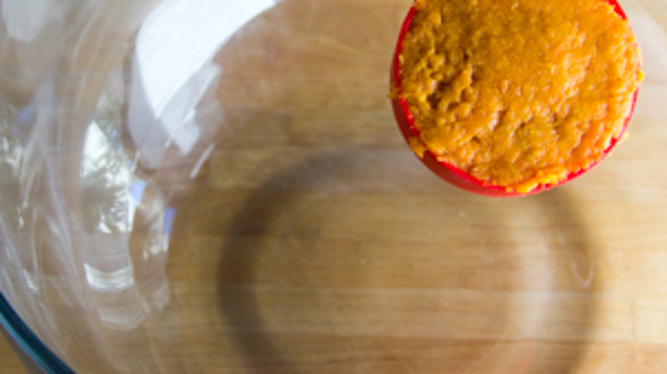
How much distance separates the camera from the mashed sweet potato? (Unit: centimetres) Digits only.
35.5

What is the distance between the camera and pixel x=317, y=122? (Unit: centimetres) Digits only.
44.4

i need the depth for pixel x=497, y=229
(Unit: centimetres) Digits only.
42.1

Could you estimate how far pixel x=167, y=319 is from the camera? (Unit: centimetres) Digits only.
39.5

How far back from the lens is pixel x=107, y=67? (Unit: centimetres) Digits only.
42.9

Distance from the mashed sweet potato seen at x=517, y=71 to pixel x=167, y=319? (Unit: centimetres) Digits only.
14.9

